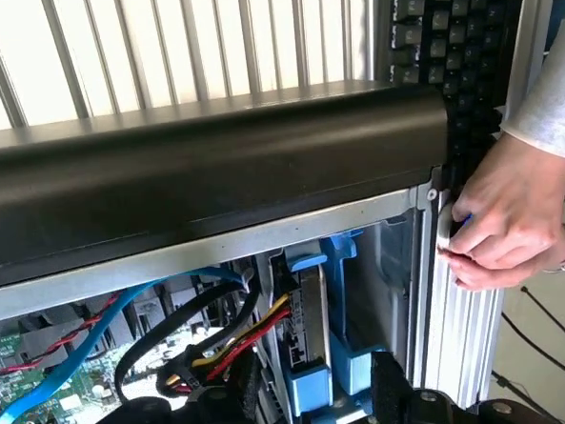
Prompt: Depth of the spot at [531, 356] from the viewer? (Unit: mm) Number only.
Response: 2242

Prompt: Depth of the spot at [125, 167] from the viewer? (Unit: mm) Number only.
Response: 114

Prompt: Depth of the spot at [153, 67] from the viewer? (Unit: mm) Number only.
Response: 259

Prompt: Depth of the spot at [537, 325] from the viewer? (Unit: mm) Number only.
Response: 2160

